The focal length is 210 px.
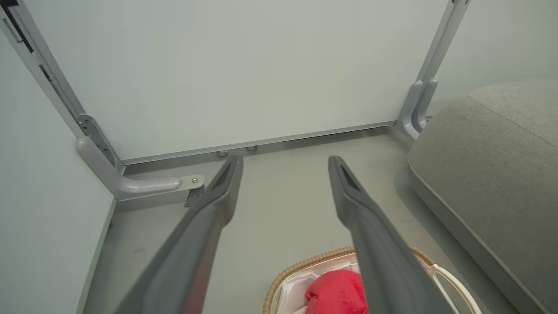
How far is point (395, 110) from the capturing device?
0.760m

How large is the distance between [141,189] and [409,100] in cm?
85.9

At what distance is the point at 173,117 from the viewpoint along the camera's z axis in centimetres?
55.0

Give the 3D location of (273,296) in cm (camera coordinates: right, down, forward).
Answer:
(-0.8, 21.4, 30.6)

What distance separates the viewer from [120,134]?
0.539 metres

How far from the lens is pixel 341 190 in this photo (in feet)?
0.289

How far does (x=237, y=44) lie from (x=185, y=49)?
11.4 cm

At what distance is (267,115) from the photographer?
627mm

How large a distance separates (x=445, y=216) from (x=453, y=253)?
0.103 m

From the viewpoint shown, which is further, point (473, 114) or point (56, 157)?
point (473, 114)

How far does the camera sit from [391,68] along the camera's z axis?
0.637 metres

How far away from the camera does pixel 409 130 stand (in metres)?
0.758

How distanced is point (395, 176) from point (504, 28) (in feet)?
1.970

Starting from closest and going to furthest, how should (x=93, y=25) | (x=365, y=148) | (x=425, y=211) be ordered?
(x=93, y=25) < (x=425, y=211) < (x=365, y=148)

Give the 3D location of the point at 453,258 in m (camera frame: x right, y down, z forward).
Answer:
(0.416, 0.262, 0.492)

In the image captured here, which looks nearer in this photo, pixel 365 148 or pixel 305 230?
pixel 305 230

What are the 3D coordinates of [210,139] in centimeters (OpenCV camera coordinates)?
(-20.4, -3.0, 62.7)

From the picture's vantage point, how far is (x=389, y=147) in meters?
0.793

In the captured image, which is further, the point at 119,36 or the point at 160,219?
the point at 160,219

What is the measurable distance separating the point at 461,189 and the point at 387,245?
507 millimetres

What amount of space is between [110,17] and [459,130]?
723 mm

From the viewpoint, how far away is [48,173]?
318mm

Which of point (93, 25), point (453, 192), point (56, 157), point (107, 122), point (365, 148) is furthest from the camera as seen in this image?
point (365, 148)
